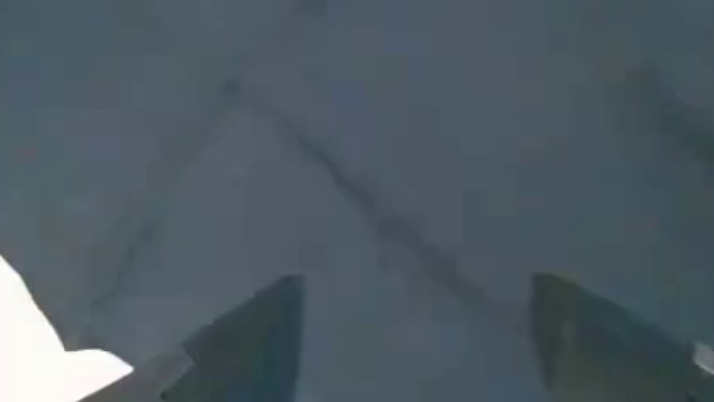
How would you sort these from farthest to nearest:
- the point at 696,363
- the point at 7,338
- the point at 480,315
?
the point at 7,338, the point at 480,315, the point at 696,363

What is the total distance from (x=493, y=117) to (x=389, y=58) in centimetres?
3.7

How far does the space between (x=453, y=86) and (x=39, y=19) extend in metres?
0.144

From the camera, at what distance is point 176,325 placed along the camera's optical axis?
0.650 ft

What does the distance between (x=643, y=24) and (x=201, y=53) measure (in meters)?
0.136

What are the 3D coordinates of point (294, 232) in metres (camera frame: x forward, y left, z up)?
(0.184, 0.021, -0.010)

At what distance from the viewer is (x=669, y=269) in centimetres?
16.3

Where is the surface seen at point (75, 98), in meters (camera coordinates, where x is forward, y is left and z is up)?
(0.192, 0.099, 0.036)

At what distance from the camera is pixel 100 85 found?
189 millimetres

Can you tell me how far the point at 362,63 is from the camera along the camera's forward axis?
0.564 ft

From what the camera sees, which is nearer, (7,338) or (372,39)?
(372,39)

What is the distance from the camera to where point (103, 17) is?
185 millimetres

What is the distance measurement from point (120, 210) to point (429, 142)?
112 mm

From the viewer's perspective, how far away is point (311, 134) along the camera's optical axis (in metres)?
0.178

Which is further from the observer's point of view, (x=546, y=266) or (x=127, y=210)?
(x=127, y=210)

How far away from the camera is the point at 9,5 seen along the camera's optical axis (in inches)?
7.52

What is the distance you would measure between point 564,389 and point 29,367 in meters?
0.206

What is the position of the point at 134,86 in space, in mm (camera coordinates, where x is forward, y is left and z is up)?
(187, 76, 39)

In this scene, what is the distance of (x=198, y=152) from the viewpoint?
0.612ft

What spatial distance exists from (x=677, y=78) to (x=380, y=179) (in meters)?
0.092

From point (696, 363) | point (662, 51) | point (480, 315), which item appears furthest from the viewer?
point (480, 315)

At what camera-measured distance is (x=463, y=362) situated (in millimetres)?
180

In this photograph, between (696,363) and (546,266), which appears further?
(546,266)
